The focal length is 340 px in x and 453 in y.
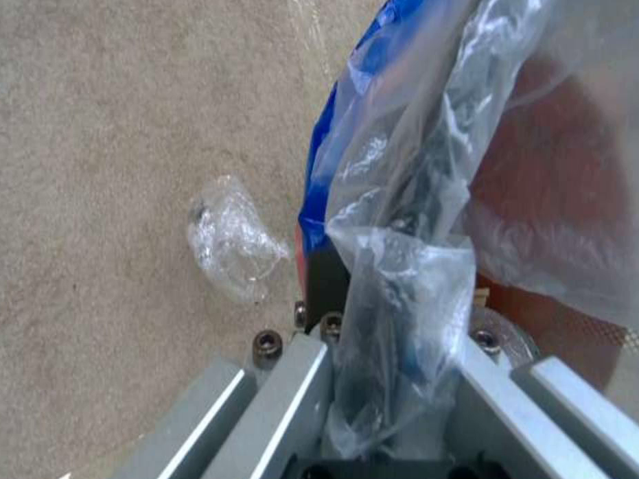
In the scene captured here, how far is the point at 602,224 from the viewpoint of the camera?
16.7cm

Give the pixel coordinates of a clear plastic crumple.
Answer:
(230, 242)

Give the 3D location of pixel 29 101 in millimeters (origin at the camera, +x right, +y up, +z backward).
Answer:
(-288, 103, -329)

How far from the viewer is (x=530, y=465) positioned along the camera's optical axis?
2.42 inches

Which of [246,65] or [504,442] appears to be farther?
[246,65]

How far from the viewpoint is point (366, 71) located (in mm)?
138

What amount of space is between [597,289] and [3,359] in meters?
0.463

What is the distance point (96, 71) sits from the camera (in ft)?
1.161

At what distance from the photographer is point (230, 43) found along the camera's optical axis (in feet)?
1.356

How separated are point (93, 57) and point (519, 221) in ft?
1.361

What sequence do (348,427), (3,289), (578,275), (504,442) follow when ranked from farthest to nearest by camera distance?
(3,289), (578,275), (348,427), (504,442)

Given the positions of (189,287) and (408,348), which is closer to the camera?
(408,348)

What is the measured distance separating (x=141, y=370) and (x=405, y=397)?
34.7 cm

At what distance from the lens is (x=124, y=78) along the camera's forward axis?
364 mm

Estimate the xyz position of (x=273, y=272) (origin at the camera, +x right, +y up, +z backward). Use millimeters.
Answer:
(-56, -31, -414)

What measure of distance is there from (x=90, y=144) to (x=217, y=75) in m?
0.150

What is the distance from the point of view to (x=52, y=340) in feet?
1.054

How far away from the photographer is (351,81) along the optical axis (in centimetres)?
14.2
